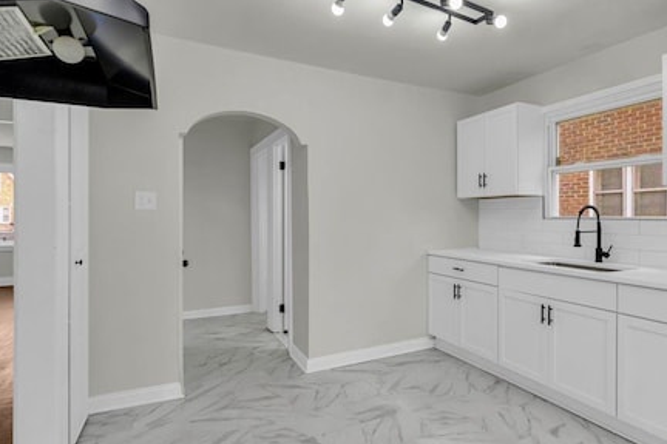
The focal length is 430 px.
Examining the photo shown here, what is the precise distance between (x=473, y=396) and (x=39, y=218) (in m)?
2.72

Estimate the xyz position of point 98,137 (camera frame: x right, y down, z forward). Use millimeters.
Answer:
(-1520, -558, 3101)

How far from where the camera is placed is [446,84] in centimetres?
397

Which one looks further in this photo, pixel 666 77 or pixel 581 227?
pixel 581 227

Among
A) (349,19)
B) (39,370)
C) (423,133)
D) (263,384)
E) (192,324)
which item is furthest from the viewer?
(192,324)

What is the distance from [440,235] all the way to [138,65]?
3.44 meters

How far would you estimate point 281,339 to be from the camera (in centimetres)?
456

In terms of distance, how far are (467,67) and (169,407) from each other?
3.40 metres

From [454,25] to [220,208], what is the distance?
3.92 metres

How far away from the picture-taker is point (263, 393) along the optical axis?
10.5 feet

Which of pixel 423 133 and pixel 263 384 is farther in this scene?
pixel 423 133

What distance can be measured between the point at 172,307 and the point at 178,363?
15.7 inches

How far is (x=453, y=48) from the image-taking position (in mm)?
3130

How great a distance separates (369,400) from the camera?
9.83ft

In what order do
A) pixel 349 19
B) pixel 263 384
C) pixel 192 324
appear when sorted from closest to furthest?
pixel 349 19, pixel 263 384, pixel 192 324

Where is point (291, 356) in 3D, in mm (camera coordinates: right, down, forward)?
(-351, 1217, 3989)

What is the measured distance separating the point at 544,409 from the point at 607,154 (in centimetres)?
194

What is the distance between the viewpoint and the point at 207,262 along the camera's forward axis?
571cm

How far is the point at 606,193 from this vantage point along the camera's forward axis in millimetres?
3115

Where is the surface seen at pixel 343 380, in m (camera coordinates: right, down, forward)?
(0.10, 1.23, 3.38)

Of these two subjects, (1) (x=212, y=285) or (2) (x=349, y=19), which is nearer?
(2) (x=349, y=19)

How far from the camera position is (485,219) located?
4.20 metres

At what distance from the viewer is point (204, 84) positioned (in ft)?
10.9
